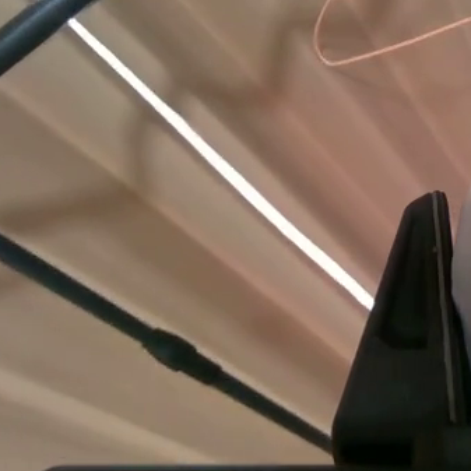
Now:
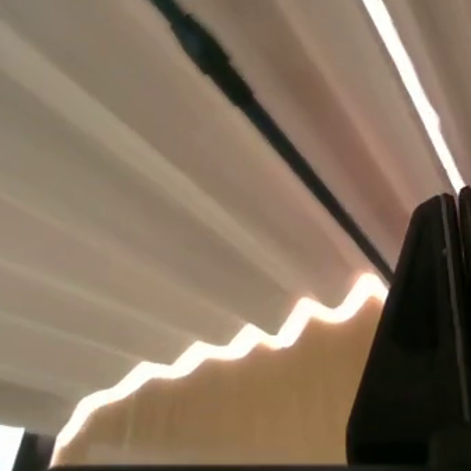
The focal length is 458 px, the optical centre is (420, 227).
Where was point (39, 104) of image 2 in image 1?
[28, 413]
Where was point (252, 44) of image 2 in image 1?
[215, 307]
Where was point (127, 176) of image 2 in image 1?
[115, 452]
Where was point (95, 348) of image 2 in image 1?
out of view
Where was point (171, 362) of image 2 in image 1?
out of view
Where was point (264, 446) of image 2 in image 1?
out of view
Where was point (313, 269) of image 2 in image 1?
out of view
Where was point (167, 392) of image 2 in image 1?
out of view
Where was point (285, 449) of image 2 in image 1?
out of view
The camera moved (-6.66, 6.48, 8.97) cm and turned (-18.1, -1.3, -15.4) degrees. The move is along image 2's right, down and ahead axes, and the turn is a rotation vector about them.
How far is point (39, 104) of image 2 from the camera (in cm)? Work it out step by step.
In image 1: (28, 413)
Lens distortion: too large to triangulate
Depth ≈ 62.0 cm
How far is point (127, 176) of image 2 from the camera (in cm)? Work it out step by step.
In image 1: (115, 452)
Lens distortion: too large to triangulate
Depth ≈ 74.5 cm
